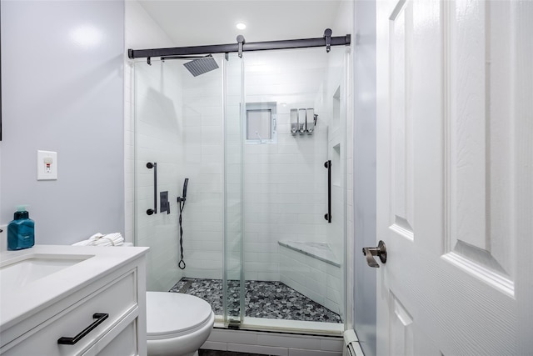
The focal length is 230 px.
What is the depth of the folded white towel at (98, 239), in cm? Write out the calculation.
Edge pixels: (73, 244), (123, 244)
Physical size ≈ 26.7 cm
Apparent size = 123 − 73 = 50 px
Distance from the camera = focal length × physical size / apparent size = 230 × 26.7 / 50 = 122.8 cm
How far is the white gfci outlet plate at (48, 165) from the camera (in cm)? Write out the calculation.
Edge pixels: (47, 150), (47, 180)
Physical size ≈ 13.3 cm
Apparent size = 180 − 150 = 30 px
Distance from the camera = focal length × physical size / apparent size = 230 × 13.3 / 30 = 102.0 cm
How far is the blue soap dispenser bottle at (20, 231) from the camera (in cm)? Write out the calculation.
Edge pixels: (20, 206), (20, 250)
Physical size ≈ 16.4 cm
Apparent size = 250 − 206 = 44 px
Distance from the camera = focal length × physical size / apparent size = 230 × 16.4 / 44 = 85.7 cm
